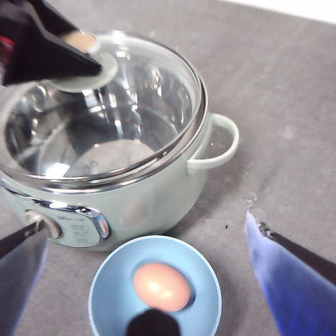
Relative to where the hand is now, is the brown egg near x=161, y=285 left or right? Reply in plain English. -> For the brown egg near x=161, y=285, it's right.
How far should I advance the hand so its fingertips are level with the brown egg near x=161, y=285 in m? Reply in plain English. -> Roughly 0.144 m ahead of the tips.
Relative to the claw's center line in the wrist camera, how far up or down is the brown egg near x=161, y=285 in m? Reply in plain English. -> About 0.150 m down.
